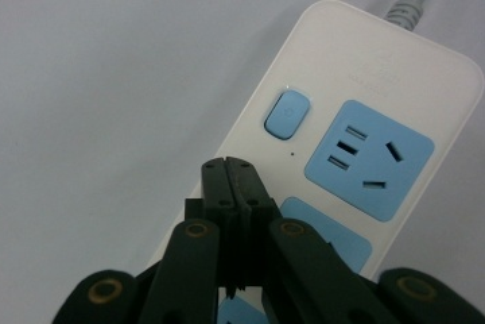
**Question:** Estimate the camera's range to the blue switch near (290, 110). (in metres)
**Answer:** Roughly 0.110m.

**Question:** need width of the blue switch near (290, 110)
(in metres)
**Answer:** I'd estimate 0.012m.

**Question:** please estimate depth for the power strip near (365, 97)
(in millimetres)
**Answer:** 109mm or so.

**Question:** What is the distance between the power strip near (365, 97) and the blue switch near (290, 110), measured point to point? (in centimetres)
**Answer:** About 2.8cm, straight-line.

